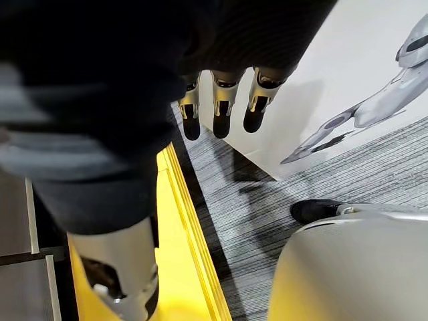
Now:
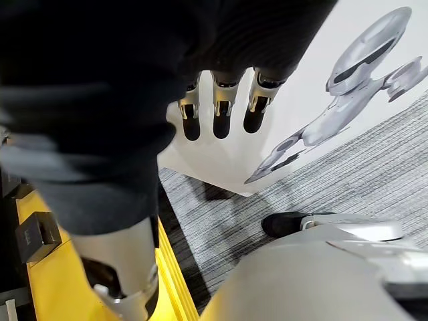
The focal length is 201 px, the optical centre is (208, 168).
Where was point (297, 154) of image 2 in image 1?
[343, 136]
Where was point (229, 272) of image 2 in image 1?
[252, 252]
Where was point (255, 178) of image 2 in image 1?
[292, 159]
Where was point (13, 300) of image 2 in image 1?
[51, 255]
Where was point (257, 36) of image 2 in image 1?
on the gripper
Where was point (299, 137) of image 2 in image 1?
[352, 114]
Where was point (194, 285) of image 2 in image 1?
[216, 260]
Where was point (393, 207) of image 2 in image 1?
out of view
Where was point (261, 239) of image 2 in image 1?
[288, 223]
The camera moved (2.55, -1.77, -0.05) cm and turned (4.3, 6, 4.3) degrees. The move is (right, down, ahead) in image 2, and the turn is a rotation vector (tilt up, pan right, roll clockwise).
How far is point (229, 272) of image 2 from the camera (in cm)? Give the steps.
Same point in image 1: (252, 252)
Lens distortion: small
Without the rotation = (252, 252) rotated by (-4.3, -6, -4.3) degrees = (238, 266)
Shift in x = 238 - 229 = 9 px, too small to triangulate
Estimated depth ≈ 57.4 cm
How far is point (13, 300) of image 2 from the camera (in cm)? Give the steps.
Same point in image 1: (51, 255)
Lens distortion: too large to triangulate
Estimated depth ≈ 73.0 cm
